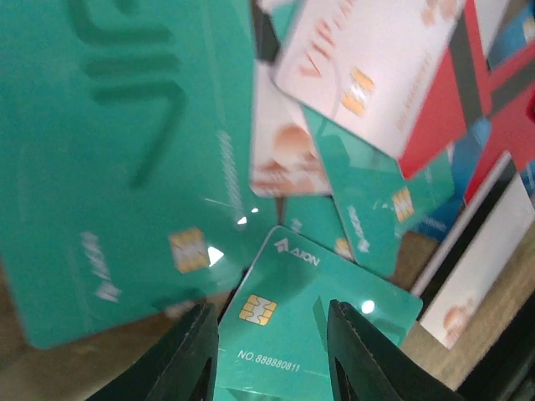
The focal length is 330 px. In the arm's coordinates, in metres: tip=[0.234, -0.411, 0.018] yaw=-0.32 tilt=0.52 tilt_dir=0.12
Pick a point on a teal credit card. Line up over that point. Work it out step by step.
Teal credit card: at (273, 322)
Spot straight below the gripper: (259, 308)
Error right in the image ≈ 0.005 m
Error up in the image ≈ -0.007 m
Image right, in the arm's axes = (cos(yaw), sin(yaw)) = (cos(-0.32), sin(-0.32)) = (0.949, -0.315)
Image up, in the arm's axes = (-sin(yaw), cos(yaw)) = (0.315, 0.949)
Move = error right · image right + error up · image up = 0.005 · (0.949, -0.315) + (-0.007) · (0.315, 0.949) = (0.003, -0.008) m
Goal = tip + move = (0.234, -0.411) + (0.003, -0.008) = (0.237, -0.419) m
Distance to move = √(0.003² + (-0.008)²) = 0.009 m
Lined up before the move (within 0.02 m)? 0.009 < 0.02, so yes
